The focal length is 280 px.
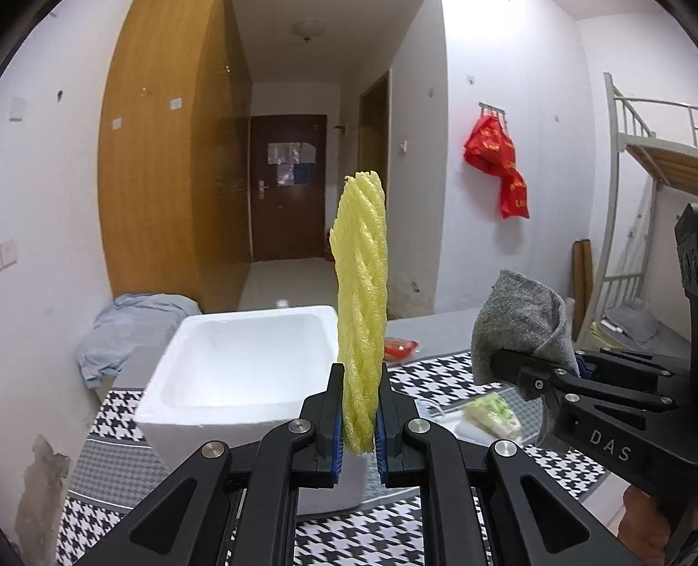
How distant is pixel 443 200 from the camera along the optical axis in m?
1.378

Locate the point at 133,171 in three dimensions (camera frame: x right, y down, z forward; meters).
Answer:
(-1.076, -0.574, 1.024)

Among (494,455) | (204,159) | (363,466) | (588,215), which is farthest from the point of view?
(588,215)

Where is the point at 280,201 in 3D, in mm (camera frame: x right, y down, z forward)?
(-931, -1116, 3651)

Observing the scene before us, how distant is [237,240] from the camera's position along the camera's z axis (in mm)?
2656

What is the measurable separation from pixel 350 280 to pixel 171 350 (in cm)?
22.0

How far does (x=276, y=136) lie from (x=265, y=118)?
1.063 ft

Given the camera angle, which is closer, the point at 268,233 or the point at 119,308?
the point at 119,308

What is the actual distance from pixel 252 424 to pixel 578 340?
167.6 centimetres

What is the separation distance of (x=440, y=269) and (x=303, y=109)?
123.31 inches

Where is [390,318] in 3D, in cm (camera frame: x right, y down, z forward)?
(33.1, 27.9, 222.2)

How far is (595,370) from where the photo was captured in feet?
0.357

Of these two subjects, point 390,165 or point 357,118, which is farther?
point 357,118

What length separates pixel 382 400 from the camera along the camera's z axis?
89 mm

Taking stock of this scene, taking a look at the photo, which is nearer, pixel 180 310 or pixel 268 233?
pixel 180 310

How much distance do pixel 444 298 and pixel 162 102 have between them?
187.1cm

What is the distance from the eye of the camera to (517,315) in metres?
0.133

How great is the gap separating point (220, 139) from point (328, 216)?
89.71 inches

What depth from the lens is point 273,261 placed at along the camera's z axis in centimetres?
384.9

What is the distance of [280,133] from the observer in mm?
3338

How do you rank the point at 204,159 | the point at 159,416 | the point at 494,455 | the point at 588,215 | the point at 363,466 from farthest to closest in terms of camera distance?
the point at 588,215 → the point at 204,159 → the point at 363,466 → the point at 159,416 → the point at 494,455

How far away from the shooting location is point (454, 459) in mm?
61

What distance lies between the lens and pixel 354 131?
2778mm
